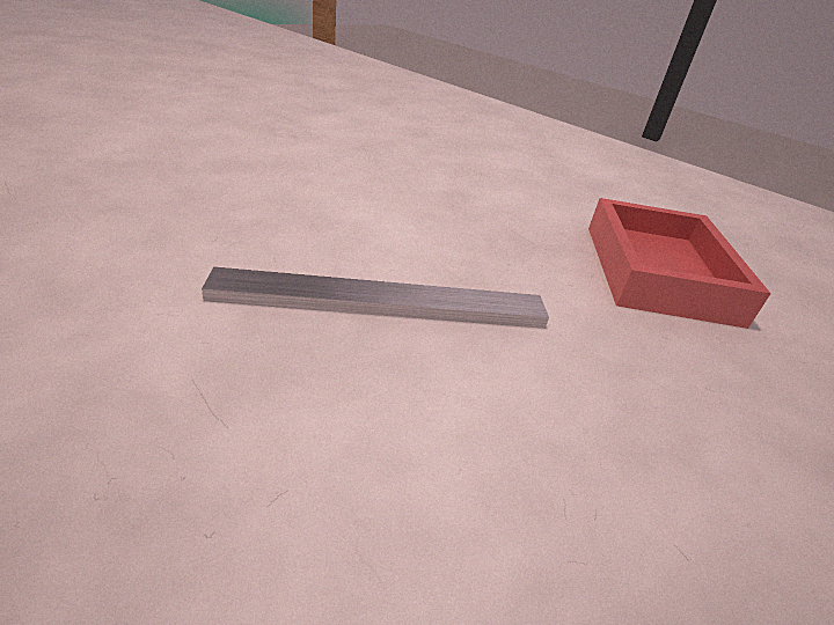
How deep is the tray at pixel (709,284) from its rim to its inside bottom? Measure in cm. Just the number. 2
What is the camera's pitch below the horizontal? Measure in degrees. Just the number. 36
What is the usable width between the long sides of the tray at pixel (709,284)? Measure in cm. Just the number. 7
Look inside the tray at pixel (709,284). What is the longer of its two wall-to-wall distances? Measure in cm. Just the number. 10
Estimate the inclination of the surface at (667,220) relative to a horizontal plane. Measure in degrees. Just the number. 89
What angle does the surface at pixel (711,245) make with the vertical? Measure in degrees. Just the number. 1
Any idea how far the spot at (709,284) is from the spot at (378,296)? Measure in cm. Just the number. 22
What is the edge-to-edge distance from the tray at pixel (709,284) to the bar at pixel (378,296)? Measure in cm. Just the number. 6
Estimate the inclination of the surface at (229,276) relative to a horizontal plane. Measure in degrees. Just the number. 0
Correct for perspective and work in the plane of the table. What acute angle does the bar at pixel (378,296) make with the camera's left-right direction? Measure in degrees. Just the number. 2
